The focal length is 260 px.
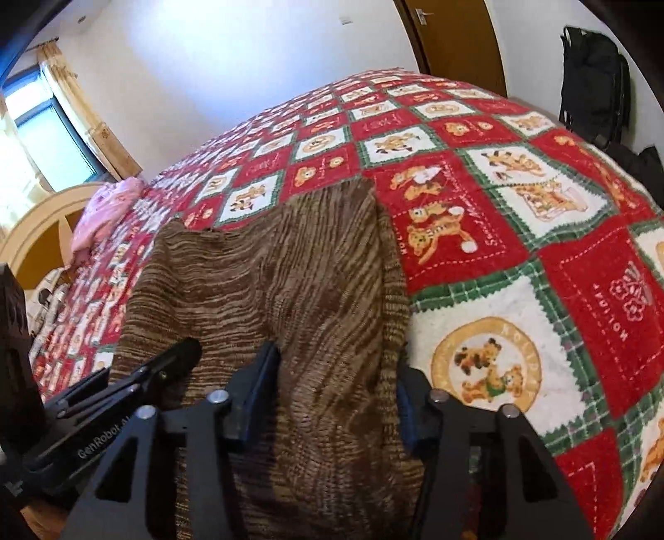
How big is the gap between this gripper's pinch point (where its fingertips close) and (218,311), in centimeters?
7.6

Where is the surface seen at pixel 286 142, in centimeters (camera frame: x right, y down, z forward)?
(-6.7, -25.1, 39.9)

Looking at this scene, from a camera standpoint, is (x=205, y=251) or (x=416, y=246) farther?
(x=205, y=251)

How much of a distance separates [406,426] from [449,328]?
54mm

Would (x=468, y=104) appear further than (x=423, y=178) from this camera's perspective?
Yes

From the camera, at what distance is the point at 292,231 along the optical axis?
0.148 m

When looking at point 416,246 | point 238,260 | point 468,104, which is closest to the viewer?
point 416,246

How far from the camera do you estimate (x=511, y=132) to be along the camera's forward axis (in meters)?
0.189

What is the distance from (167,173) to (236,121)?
1030 mm

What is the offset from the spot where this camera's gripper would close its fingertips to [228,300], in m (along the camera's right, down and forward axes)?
(-0.063, -0.026, 0.026)

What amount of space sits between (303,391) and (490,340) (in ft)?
0.271

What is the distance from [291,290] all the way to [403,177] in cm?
14.5

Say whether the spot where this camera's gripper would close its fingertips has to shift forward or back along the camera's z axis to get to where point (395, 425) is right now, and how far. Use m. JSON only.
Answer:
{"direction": "back", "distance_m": 0.045}

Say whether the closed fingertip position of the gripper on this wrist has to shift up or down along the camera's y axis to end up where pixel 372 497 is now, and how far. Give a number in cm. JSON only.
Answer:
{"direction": "down", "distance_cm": 3.9}

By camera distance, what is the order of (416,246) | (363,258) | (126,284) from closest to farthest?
(363,258) → (416,246) → (126,284)

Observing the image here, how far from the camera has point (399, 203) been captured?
177 millimetres

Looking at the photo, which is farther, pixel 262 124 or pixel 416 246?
pixel 262 124

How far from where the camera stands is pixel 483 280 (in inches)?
4.44

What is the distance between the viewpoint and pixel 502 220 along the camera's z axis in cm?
12.9

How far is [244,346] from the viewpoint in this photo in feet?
0.434

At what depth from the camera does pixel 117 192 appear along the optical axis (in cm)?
103.2

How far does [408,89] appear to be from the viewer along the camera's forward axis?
400 millimetres

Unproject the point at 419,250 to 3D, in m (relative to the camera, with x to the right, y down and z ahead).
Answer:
(0.056, -0.020, 0.143)

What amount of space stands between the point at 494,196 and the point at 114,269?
68.6 cm

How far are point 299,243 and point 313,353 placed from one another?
6.6cm

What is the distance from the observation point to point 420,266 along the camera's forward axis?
0.444 feet

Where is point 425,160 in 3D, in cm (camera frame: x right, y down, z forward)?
(9.4, -11.4, 20.3)
